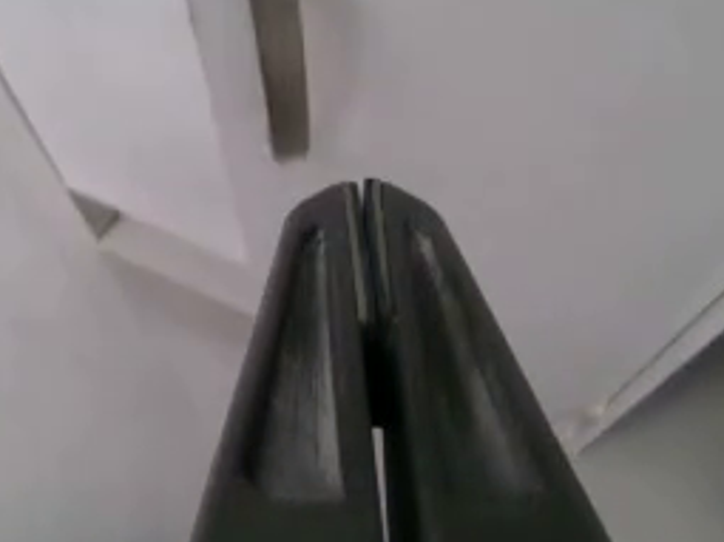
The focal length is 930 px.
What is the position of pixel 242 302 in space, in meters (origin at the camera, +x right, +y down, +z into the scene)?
(-0.126, 0.032, 0.947)

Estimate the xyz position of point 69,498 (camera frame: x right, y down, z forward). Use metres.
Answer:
(-0.288, 0.222, 0.889)

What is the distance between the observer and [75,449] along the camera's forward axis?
90.1 centimetres

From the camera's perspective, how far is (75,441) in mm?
903

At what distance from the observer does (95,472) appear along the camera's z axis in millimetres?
893

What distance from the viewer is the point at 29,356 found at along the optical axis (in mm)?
936

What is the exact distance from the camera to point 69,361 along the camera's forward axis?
0.93 m

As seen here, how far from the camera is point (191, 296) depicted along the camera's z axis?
955 mm

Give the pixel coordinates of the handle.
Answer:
[276,26]

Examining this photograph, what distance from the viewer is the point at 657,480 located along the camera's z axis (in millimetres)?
917

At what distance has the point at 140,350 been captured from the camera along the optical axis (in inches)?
36.73
